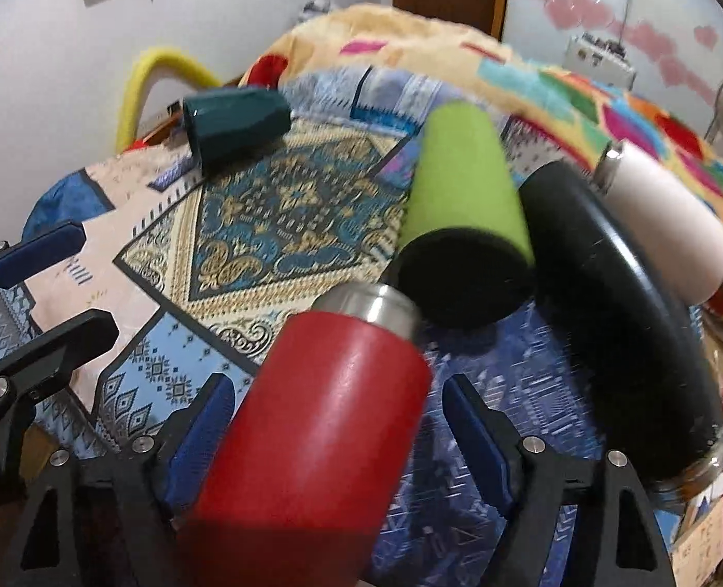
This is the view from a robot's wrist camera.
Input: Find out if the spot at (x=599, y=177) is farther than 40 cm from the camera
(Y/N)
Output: N
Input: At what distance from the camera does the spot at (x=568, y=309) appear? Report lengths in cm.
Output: 16.1 cm
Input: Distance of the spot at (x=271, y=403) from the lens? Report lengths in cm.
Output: 8.9 cm
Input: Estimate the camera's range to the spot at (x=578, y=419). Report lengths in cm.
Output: 13.3 cm
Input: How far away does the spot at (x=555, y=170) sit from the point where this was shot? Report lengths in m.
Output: 0.155 m
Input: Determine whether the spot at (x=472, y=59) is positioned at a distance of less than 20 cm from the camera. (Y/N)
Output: N
